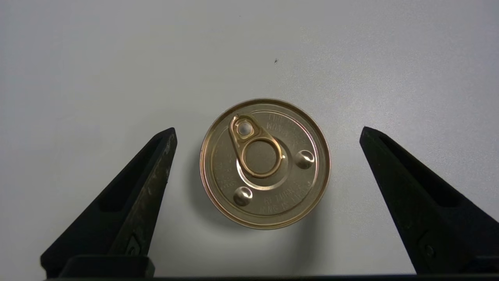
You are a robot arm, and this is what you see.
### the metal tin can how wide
6.7 centimeters

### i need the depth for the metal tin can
13.0 centimeters

